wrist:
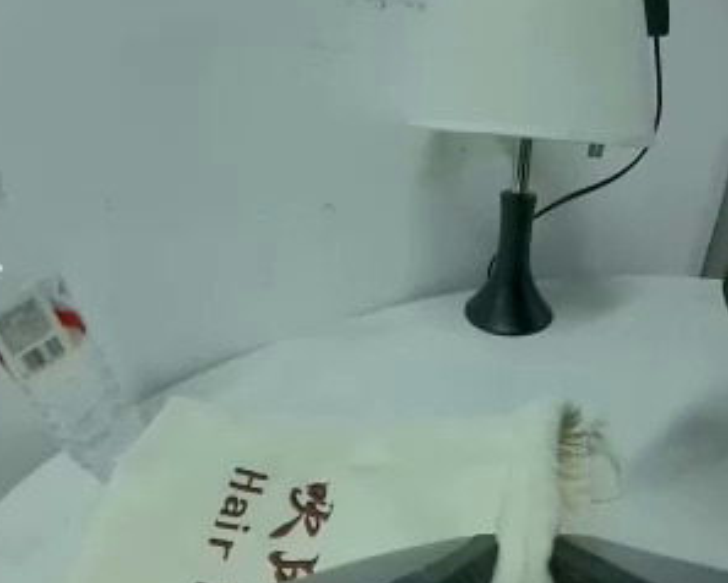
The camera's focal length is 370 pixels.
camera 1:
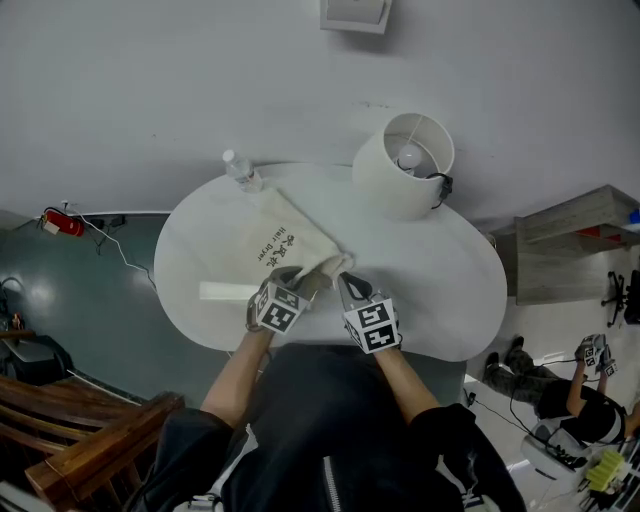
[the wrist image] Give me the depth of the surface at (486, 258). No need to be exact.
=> 47 centimetres
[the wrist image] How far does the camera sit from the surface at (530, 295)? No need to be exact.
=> 36 centimetres
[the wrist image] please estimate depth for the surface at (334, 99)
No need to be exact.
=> 35 centimetres
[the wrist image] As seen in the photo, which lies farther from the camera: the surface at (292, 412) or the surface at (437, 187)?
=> The surface at (437, 187)
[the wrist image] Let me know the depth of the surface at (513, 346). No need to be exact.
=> 34 centimetres
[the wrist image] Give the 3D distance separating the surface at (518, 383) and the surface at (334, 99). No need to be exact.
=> 31 centimetres
